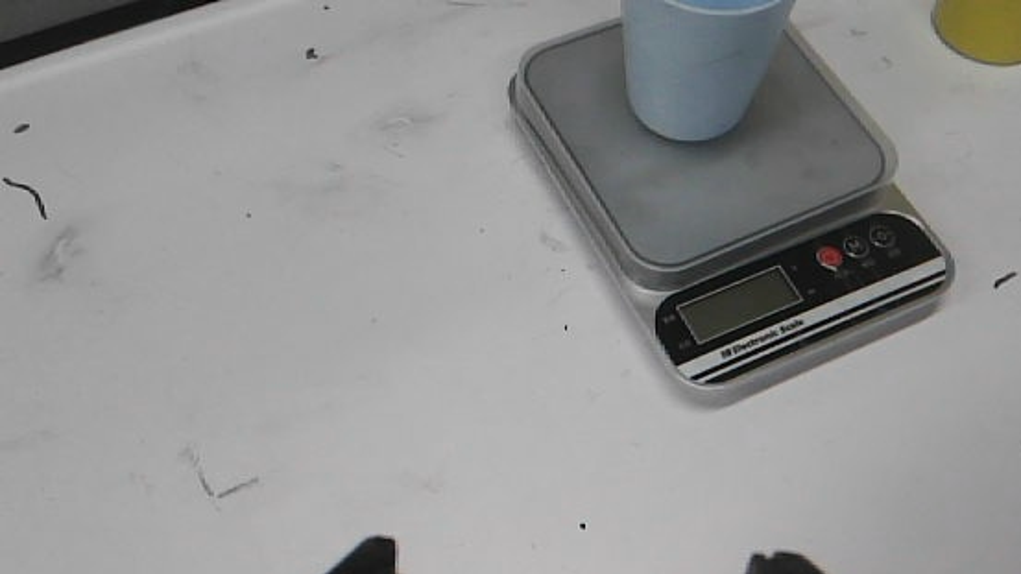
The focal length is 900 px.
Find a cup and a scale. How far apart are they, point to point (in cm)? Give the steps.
Cup: at (695, 54), depth ≈ 36.3 cm
Scale: at (765, 250), depth ≈ 41.1 cm
Offset across the image ≈ 7.9 cm
Depth offset = 41.1 - 36.3 = 4.8 cm
Straight-line distance = √(offset across the image² + depth offset²) = √(7.9² + 4.8²) = 9.2 cm
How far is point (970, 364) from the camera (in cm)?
41.6
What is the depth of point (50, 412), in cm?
38.7
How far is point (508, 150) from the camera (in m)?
0.462
